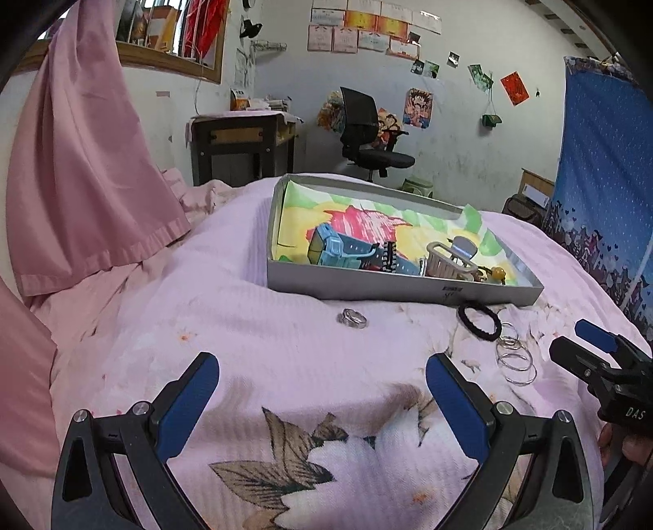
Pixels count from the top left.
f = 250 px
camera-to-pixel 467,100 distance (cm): 157.4
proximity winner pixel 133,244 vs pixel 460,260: pixel 460,260
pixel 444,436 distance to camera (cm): 10.1
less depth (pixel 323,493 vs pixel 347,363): pixel 323,493
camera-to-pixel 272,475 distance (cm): 8.4
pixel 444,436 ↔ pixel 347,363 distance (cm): 7.0
